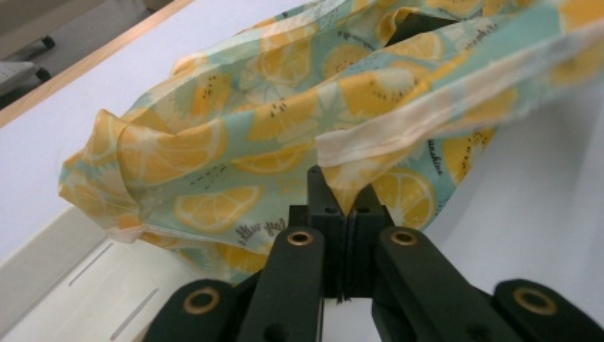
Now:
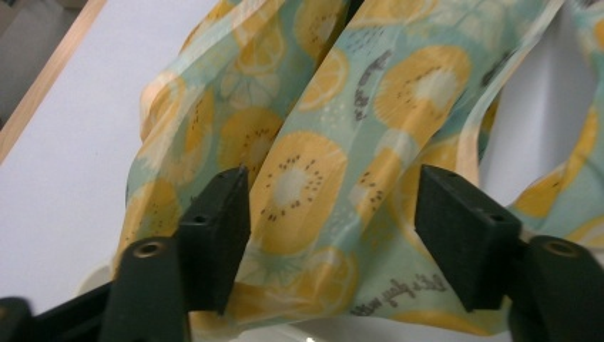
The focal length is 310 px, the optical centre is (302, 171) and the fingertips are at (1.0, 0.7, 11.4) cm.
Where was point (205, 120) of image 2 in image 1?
[218, 97]
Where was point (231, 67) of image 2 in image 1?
[252, 66]
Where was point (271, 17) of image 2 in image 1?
[296, 41]
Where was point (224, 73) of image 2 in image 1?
[243, 67]
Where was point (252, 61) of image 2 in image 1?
[276, 73]
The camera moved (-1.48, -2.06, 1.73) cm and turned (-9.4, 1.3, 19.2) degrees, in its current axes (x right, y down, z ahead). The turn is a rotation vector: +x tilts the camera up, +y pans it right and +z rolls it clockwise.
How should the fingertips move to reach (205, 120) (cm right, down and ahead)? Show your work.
In image 1: (218, 97)
Lens distortion: small
Corrected for the turn = (218, 97) rotated by (9.4, -1.3, -19.2) degrees = (177, 76)
Shift in y = 76 - 120 = -44 px
Pixels from centre = 76 - 171 = -95 px
Depth = (focal length · move down - pixels from centre · move ahead) / shift = (310 · (-2.06) - (-95) · 1.73) / (-44) = (-638.6 - (-164.35)) / (-44) = -474.25 / (-44) = 10.8 cm
Right of the camera = (x - centre x) · depth / focal length = (205 - 302) · 10.8 / 310 = -3.4 cm
Down from the camera = (y - centre y) · depth / focal length = (120 - 171) · 10.8 / 310 = -1.8 cm
Offset = (right, down, depth) - fingertips = (-3.4, -1.8, 10.8) - (1.0, 0.7, 11.4) = (-4.4, -2.5, -0.6) cm
Would closing now pinch that exact spot? no
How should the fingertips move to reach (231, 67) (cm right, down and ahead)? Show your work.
In image 1: (252, 66)
Lens distortion: small
Corrected for the turn = (252, 66) rotated by (9.4, -1.3, -19.2) degrees = (198, 32)
Shift in y = 32 - 67 = -35 px
Pixels from centre = 32 - 171 = -139 px
Depth = (focal length · move down - pixels from centre · move ahead) / shift = (310 · (-2.06) - (-139) · 1.73) / (-35) = (-638.6 - (-240.47)) / (-35) = -398.13 / (-35) = 11.4 cm
Right of the camera = (x - centre x) · depth / focal length = (231 - 302) · 11.4 / 310 = -2.6 cm
Down from the camera = (y - centre y) · depth / focal length = (67 - 171) · 11.4 / 310 = -3.8 cm
Offset = (right, down, depth) - fingertips = (-2.6, -3.8, 11.4) - (1.0, 0.7, 11.4) = (-3.6, -4.5, 0.0) cm
Would closing now pinch that exact spot? no
